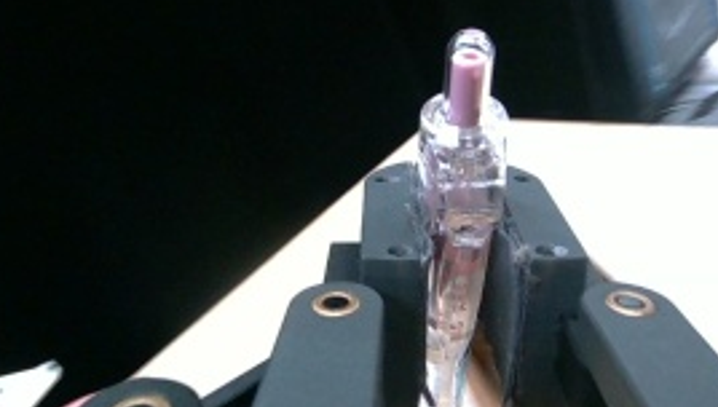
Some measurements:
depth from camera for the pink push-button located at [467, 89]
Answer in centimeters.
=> 7.6 cm
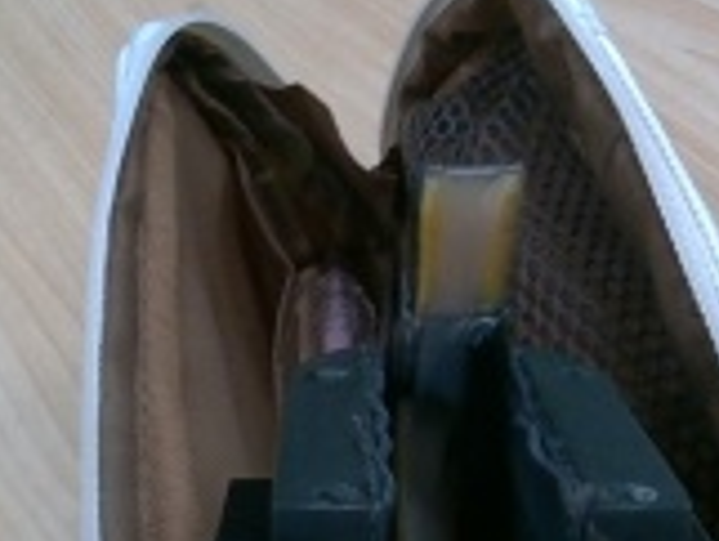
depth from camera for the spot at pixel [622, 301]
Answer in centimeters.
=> 13.8 cm
